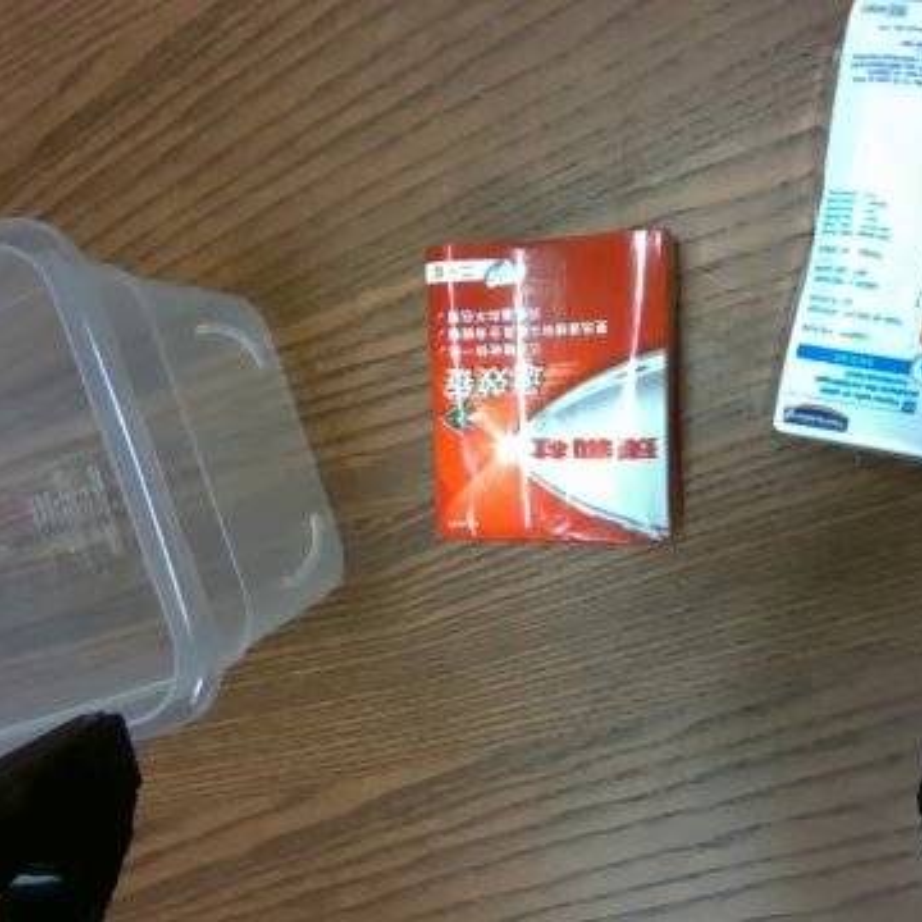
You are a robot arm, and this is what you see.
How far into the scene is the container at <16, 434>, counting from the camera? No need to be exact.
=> 0.33 meters.
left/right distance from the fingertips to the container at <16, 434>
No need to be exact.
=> Left by 0.20 meters.
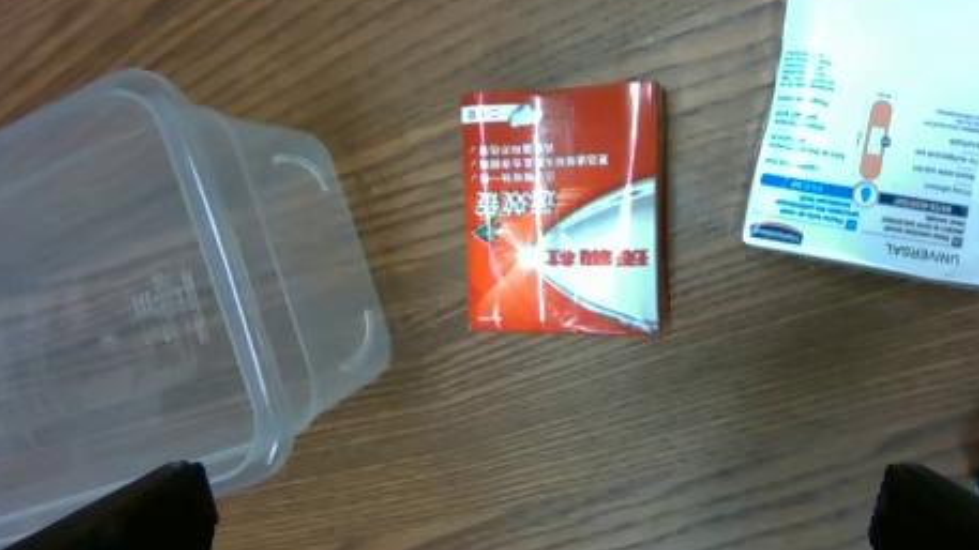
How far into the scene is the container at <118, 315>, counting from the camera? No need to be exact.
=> 0.34 meters.
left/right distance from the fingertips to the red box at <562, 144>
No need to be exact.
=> Right by 0.01 meters.
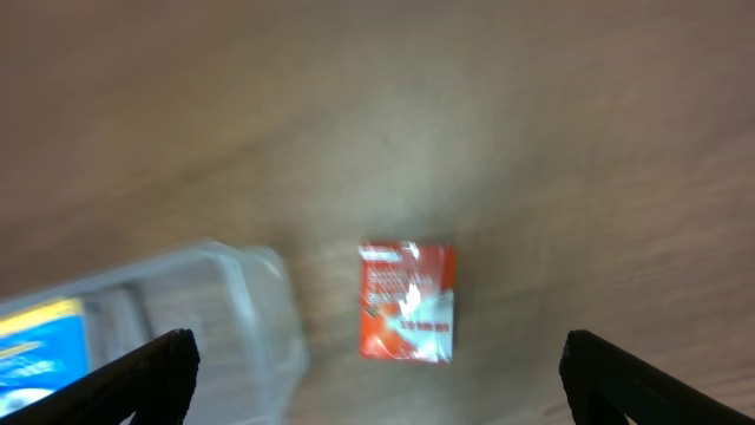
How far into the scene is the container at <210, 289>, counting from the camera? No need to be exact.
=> 0.34 meters.
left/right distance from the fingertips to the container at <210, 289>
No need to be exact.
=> Left by 0.15 meters.
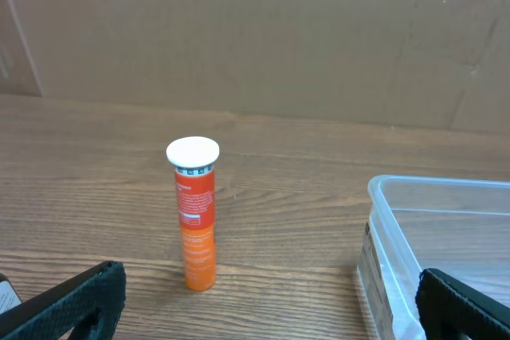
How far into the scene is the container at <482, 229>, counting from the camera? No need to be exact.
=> 0.29 meters.
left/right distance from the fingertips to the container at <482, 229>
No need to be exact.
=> Right by 0.21 meters.
